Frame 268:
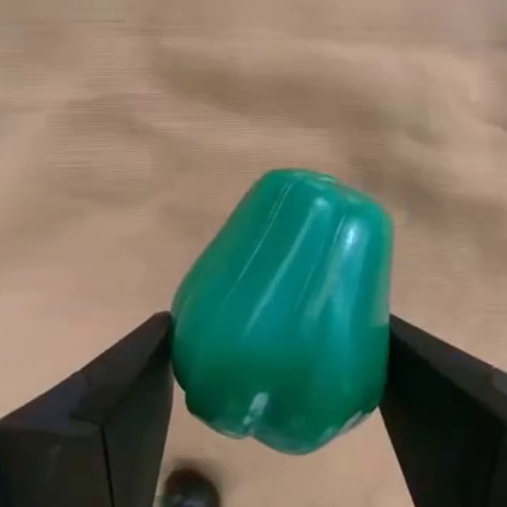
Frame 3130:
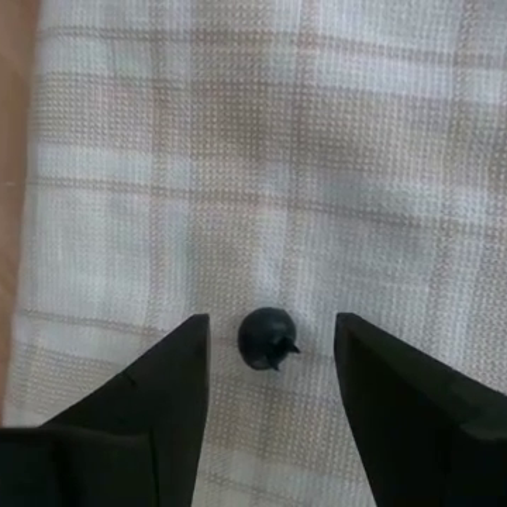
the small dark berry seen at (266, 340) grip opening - 1.4 centimeters.
